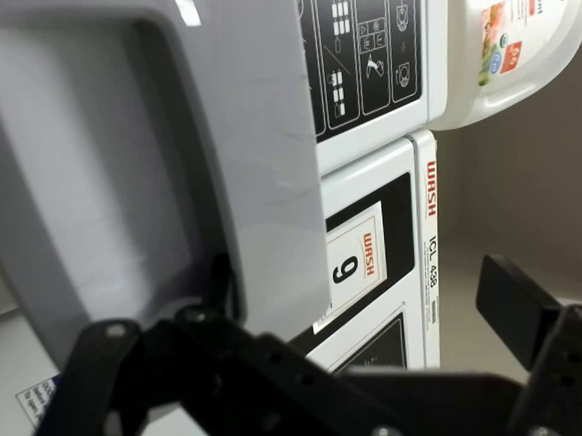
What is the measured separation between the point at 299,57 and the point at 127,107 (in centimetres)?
5.7

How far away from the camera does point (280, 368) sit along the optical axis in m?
0.088

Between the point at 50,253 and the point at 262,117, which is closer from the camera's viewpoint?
the point at 50,253

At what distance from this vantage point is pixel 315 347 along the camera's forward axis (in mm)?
397

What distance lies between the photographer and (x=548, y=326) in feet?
0.410

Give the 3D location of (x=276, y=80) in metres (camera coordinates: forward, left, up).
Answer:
(0.140, 0.005, 0.043)

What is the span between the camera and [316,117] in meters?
0.311

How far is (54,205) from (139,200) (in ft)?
0.081

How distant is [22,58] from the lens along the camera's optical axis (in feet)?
0.336

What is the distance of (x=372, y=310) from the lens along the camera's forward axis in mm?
445

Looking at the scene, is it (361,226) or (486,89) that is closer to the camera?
(361,226)

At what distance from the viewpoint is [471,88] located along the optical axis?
0.440 meters

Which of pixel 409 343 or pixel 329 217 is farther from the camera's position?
pixel 409 343

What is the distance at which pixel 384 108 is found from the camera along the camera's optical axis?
0.361m

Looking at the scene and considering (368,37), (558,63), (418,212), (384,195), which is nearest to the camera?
(368,37)

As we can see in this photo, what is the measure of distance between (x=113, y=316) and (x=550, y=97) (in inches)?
58.55

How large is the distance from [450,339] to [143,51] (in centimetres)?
133.8

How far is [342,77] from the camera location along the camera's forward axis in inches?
12.54

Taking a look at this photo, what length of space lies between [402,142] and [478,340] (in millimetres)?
1049

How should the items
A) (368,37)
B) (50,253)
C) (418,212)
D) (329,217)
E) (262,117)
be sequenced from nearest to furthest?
(50,253), (262,117), (368,37), (329,217), (418,212)

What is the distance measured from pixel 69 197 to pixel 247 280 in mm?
61

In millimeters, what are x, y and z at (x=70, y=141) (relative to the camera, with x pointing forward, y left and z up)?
(114, 58, 20)

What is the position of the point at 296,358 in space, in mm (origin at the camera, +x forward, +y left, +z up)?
(91, -1, -29)
